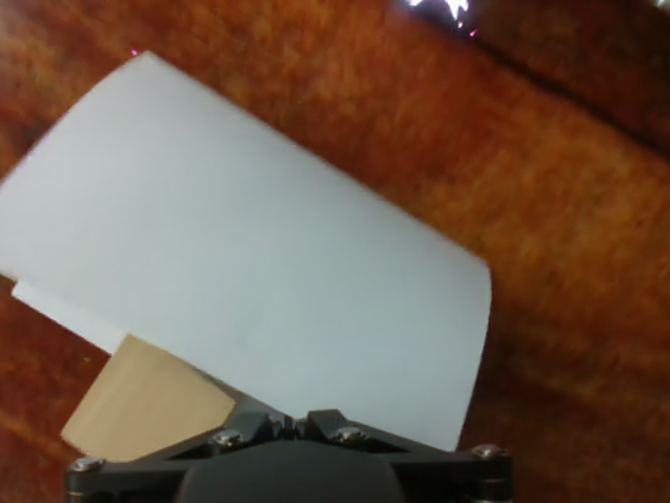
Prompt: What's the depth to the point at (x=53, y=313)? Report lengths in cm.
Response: 33.4 centimeters.

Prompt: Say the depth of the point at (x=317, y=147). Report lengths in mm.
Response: 332 millimeters from the camera.

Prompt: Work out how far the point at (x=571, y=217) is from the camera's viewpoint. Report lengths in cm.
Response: About 33.4 centimeters from the camera.

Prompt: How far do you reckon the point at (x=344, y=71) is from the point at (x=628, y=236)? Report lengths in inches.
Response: roughly 6.7 inches

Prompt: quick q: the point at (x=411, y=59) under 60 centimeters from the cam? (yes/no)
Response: yes

